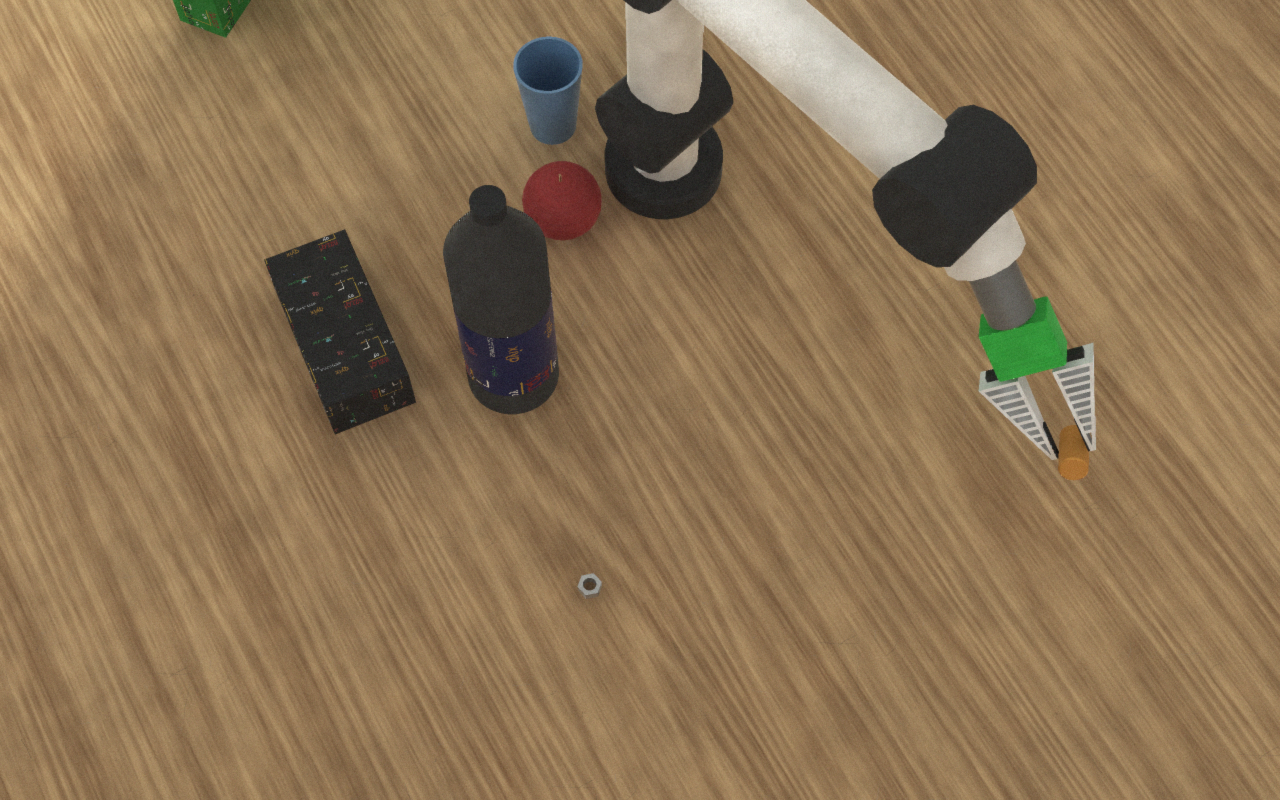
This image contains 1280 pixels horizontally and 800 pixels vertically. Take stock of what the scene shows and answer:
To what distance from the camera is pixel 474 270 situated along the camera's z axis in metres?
1.545

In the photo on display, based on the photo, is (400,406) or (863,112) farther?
(400,406)

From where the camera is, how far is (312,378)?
173.9 centimetres

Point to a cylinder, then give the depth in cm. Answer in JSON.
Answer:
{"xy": [1072, 454], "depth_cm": 161.9}

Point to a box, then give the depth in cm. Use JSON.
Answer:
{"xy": [340, 331], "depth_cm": 173.7}

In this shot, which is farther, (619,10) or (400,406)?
(619,10)

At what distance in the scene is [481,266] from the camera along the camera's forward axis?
5.055 ft

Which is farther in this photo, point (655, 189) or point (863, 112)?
point (655, 189)

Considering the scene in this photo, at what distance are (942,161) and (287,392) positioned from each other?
68.2 centimetres

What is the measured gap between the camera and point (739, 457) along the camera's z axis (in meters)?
1.745

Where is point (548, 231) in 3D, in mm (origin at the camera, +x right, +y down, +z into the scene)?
(-89, -164, 1809)

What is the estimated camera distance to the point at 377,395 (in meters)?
1.726

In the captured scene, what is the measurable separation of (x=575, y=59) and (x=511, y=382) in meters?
0.348

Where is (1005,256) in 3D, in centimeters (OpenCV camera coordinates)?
(29.5, -11.6, 149.8)

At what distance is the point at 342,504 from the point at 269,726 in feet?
0.712

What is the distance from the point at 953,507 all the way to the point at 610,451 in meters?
0.324

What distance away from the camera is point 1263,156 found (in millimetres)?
1887

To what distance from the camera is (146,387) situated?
1.781 m

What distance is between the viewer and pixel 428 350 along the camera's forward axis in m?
1.796
